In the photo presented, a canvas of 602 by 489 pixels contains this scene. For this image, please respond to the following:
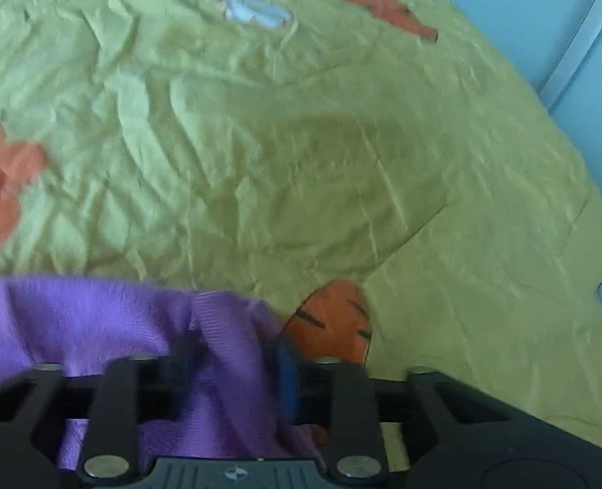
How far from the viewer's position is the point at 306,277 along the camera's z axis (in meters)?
0.209

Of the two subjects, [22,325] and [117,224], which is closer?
[22,325]

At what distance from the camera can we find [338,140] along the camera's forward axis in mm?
265

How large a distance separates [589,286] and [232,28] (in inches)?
13.28

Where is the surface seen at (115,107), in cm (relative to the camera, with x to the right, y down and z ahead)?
(-11.2, -8.5, 23.7)

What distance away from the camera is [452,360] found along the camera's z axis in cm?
20.5

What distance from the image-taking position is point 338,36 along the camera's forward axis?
0.343 meters

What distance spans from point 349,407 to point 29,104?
26.0 centimetres

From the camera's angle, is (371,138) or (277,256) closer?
(277,256)

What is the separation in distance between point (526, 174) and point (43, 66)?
1.222ft

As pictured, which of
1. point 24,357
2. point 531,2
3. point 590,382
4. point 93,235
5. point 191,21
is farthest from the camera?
point 531,2

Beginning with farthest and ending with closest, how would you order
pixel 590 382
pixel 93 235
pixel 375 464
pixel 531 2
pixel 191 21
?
1. pixel 531 2
2. pixel 191 21
3. pixel 590 382
4. pixel 93 235
5. pixel 375 464

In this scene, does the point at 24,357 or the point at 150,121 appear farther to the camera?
the point at 150,121

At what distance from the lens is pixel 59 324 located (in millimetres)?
143

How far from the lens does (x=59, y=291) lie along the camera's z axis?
15.1 cm

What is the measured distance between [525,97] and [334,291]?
0.330 m

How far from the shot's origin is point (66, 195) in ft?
0.645

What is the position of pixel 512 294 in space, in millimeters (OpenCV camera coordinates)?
(129, 30, 237)

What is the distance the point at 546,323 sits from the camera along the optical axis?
233 mm

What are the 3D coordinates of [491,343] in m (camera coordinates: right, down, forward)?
(0.106, 0.053, 0.215)

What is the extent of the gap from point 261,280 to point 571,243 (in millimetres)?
239

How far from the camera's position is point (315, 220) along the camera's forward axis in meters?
0.228

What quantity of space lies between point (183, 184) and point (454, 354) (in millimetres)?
167
